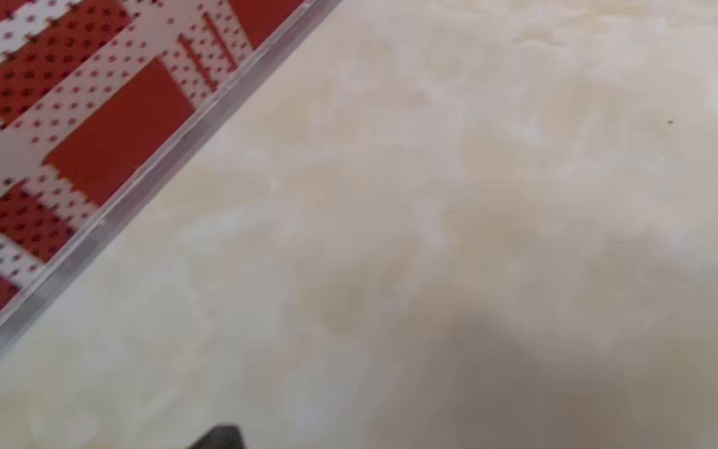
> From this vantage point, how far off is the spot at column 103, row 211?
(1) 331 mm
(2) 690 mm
(1) 331 mm
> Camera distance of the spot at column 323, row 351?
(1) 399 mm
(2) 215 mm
(2) 215 mm
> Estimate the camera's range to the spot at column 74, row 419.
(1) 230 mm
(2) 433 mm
(1) 230 mm
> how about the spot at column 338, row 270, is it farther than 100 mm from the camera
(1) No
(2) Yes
(2) Yes
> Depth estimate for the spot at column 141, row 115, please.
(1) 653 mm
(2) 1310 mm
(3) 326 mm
(3) 326 mm
